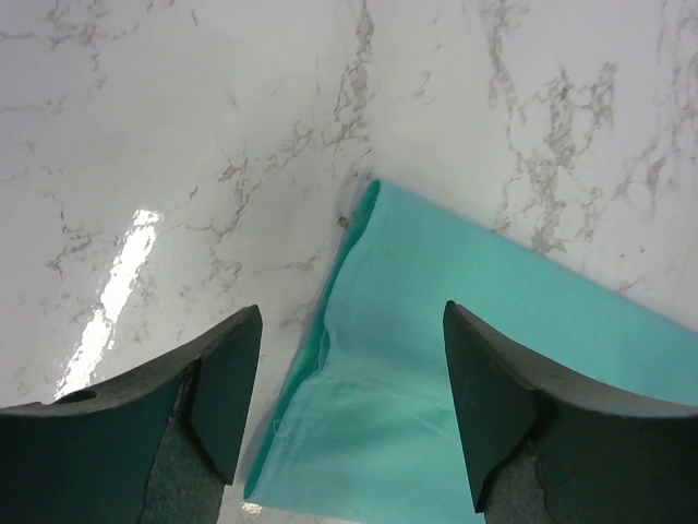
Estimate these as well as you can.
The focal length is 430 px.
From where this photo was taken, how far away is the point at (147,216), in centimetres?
From the lens, the point at (147,216) is about 22.6cm away.
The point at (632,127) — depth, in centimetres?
The z-distance from the camera to the point at (632,127) is 33.2cm.
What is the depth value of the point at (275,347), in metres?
The camera is separated from the point at (275,347) by 0.254m.
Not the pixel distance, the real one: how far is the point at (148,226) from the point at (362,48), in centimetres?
The straight-line distance between the point at (148,226) and the point at (362,48) is 16.1cm.
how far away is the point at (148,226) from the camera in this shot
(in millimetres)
In camera coordinates, the point at (148,226) has a depth of 226mm.
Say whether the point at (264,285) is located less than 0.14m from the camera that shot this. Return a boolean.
False
